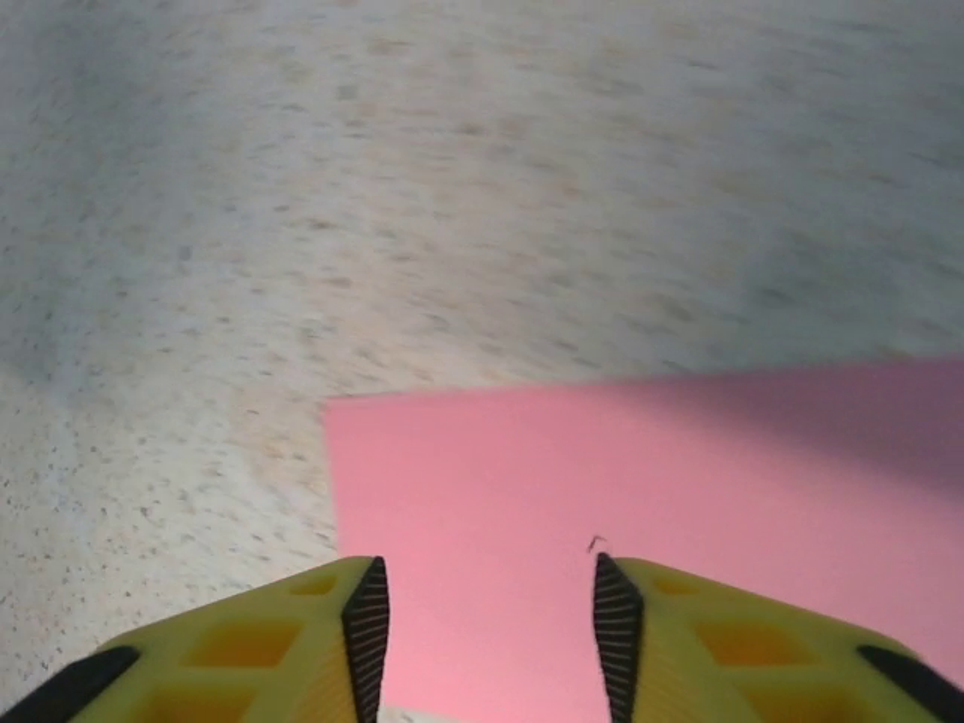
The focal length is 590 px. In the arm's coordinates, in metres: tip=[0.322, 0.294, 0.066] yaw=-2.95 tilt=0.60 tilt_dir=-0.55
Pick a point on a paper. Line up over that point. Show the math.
Paper: pixel (633, 512)
Spot straight below the gripper: (599, 493)
Error right in the image ≈ 0.008 m
Error up in the image ≈ -0.004 m
Image right, in the arm's axes = (cos(yaw), sin(yaw)) = (cos(-2.95), sin(-2.95)) = (-0.982, -0.190)
Image up, in the arm's axes = (-sin(yaw), cos(yaw)) = (0.190, -0.982)
Move = error right * image right + error up * image up = 0.008 * (-0.982, -0.190) + (-0.004) * (0.190, -0.982) = (-0.009, 0.002) m
Goal = tip + move = (0.322, 0.294) + (-0.009, 0.002) = (0.313, 0.296) m
Length of the move = sqrt((-0.009)^2 + 0.002^2) = 0.009 m
Lined up before moving (within 0.02 m)? 0.009 < 0.02, so yes
